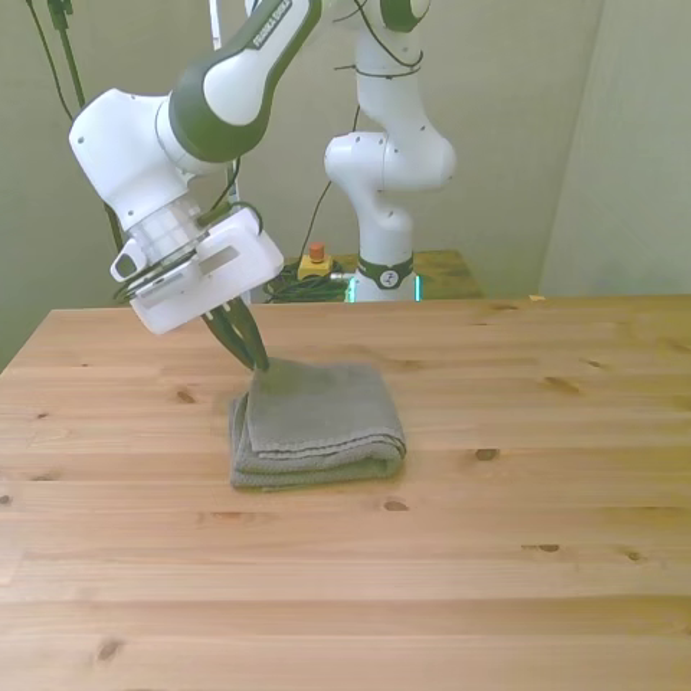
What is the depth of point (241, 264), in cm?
62.6
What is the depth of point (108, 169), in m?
0.586
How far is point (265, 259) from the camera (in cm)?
61.5
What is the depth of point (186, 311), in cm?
67.9
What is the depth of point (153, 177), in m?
0.601
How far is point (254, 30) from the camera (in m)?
0.579
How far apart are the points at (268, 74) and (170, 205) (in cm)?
17.0
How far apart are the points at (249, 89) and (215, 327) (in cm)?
27.0
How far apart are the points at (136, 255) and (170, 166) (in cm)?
10.6
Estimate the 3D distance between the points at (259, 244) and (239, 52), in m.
0.190
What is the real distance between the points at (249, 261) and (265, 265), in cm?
1.9
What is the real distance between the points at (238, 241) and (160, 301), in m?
0.137
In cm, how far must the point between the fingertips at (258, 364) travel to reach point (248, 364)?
1.5
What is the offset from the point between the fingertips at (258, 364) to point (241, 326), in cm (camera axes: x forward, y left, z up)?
-3.5, 1.8, 4.8
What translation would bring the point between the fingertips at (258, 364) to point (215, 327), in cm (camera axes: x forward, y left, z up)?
-2.3, 5.1, 4.6
